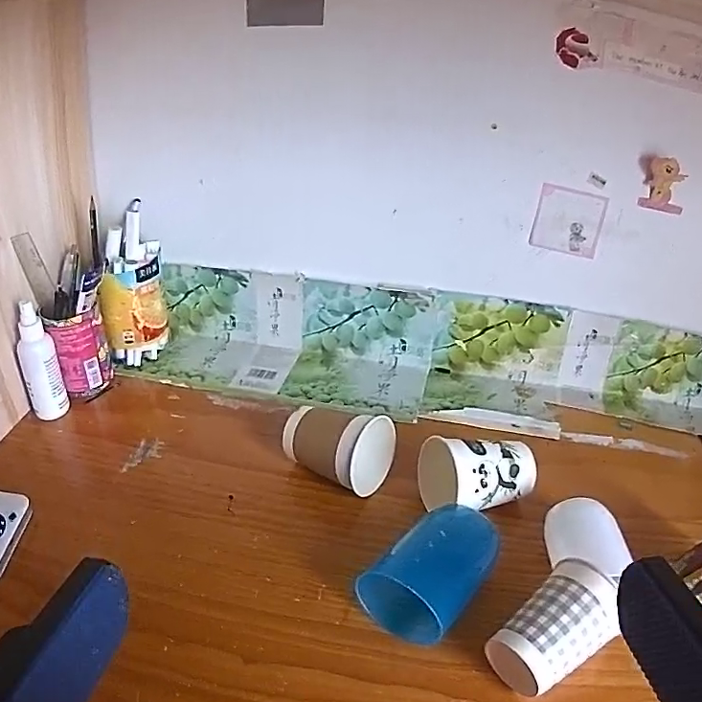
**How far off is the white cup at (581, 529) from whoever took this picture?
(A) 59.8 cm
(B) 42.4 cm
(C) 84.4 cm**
B

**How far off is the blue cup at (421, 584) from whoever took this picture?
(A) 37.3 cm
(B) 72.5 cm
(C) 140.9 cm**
A

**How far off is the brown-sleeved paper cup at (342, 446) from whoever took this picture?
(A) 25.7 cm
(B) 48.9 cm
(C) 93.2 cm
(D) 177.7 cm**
B

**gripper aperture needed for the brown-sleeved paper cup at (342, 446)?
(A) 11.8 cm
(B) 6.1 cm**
B

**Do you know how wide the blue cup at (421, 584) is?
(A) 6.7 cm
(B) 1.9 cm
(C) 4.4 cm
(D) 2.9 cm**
A

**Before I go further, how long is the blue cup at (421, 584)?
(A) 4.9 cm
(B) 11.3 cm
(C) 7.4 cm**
B

